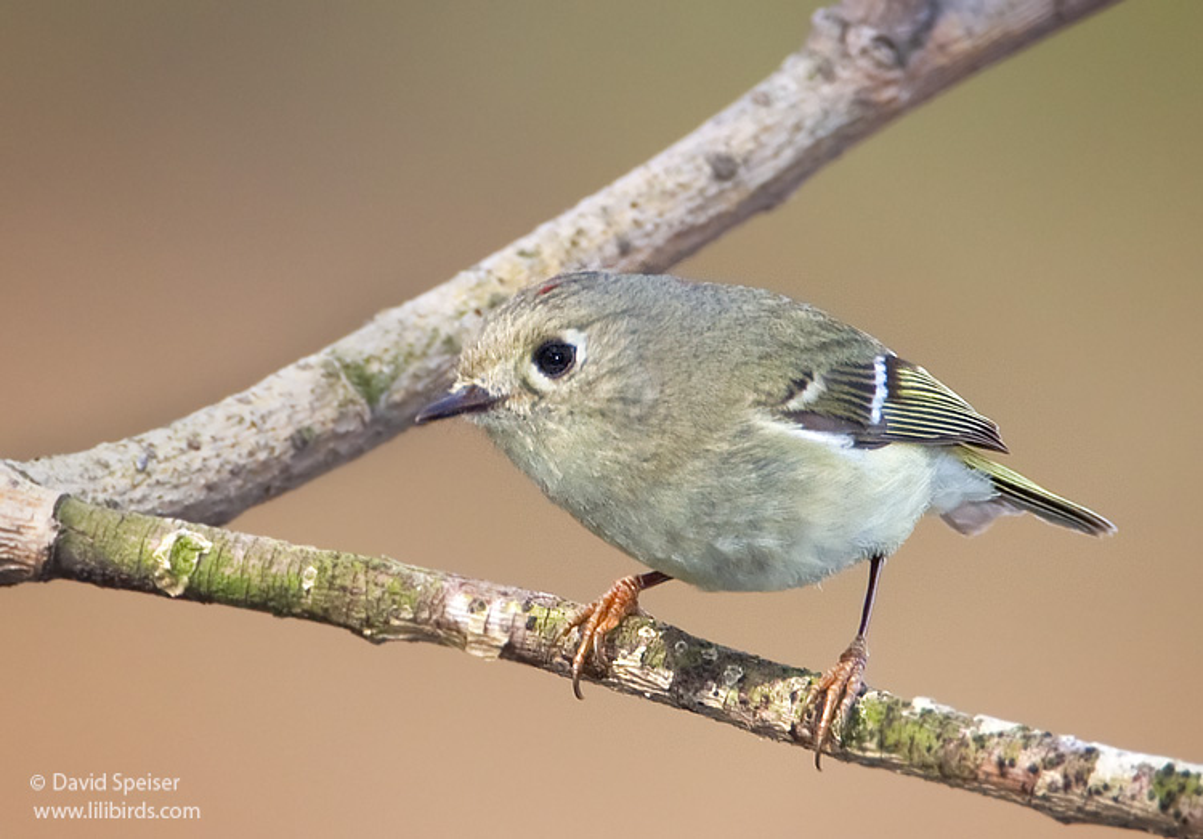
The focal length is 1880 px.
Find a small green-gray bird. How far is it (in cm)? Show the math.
Pixel: (730, 441)
Edges: (461, 360), (1105, 533)
Size in the image = √((1105 - 461)² + (533 - 360)²) = 667 px
Real size ≈ 9.0 cm
Distance from the camera = focal length × real size / size in the image = 1880 × 9.0 / 667 = 25.4 cm
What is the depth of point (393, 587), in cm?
24.0
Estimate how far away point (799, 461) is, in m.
0.252
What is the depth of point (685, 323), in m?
0.267
